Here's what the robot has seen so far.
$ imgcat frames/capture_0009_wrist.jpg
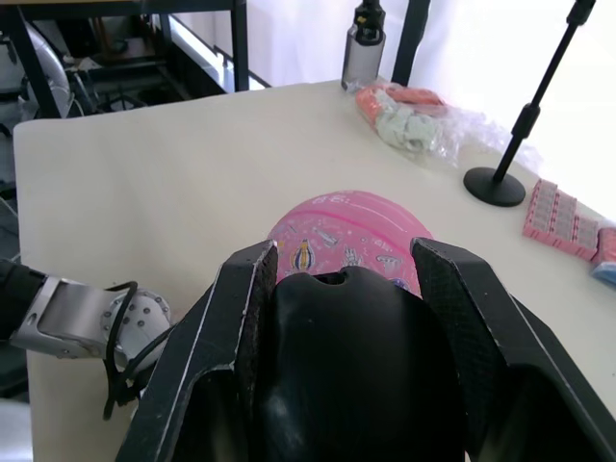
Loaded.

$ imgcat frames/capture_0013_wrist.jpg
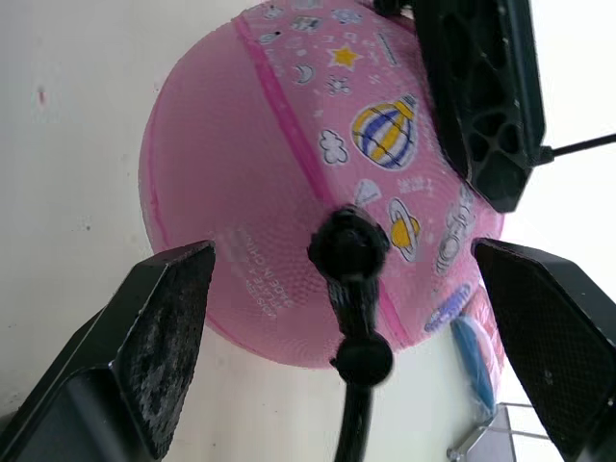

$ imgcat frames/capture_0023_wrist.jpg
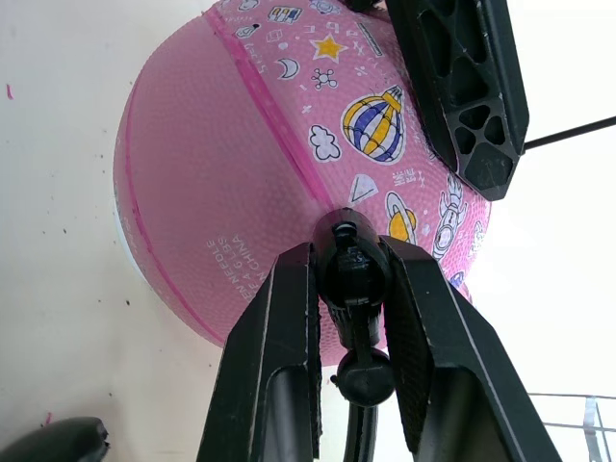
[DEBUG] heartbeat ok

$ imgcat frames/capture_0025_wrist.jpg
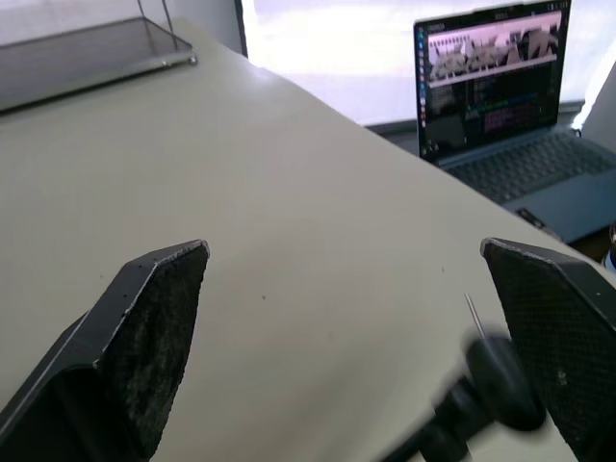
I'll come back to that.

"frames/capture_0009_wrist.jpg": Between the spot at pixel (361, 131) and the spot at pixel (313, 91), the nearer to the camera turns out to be the spot at pixel (361, 131).
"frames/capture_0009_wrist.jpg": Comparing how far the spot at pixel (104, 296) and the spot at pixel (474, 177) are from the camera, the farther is the spot at pixel (474, 177).
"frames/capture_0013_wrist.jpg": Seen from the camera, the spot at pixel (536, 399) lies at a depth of 0.075 metres.
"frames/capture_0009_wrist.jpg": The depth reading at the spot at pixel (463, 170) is 0.670 metres.
